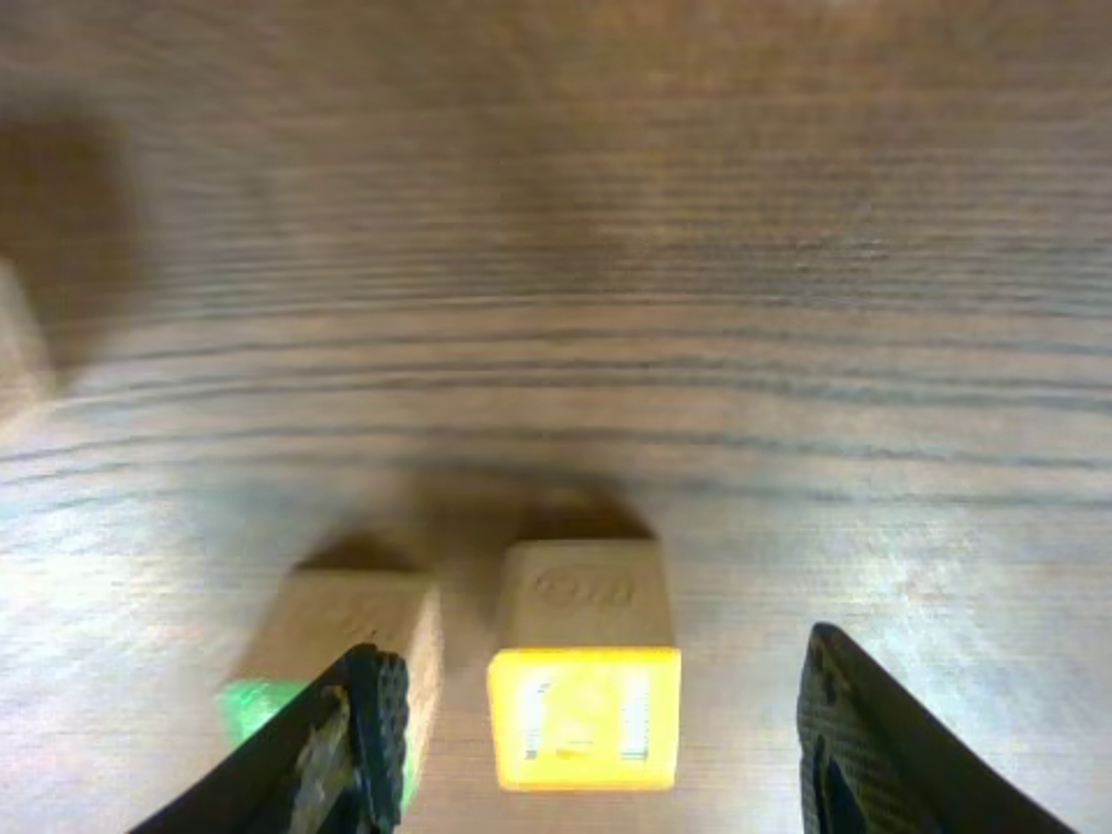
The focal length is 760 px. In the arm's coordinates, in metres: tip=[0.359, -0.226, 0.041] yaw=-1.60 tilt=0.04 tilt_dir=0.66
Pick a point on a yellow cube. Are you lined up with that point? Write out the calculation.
Yellow cube: at (587, 663)
Where the gripper would land: (578, 478)
Error right in the image ≈ 0.002 m
Error up in the image ≈ -0.017 m
Image right, in the arm's axes = (cos(yaw), sin(yaw)) = (cos(-1.60), sin(-1.60)) = (-0.029, -1.000)
Image up, in the arm's axes = (-sin(yaw), cos(yaw)) = (1.000, -0.029)
Move = error right × image right + error up × image up = 0.002 × (-0.029, -1.000) + (-0.017) × (1.000, -0.029) = (-0.017, -0.002) m
New position = tip + move = (0.359, -0.226) + (-0.017, -0.002) = (0.342, -0.228) m
Length of the move = √((-0.017)² + (-0.002)²) = 0.017 m
Lined up (within 0.02 m)? 0.017 < 0.02, so yes
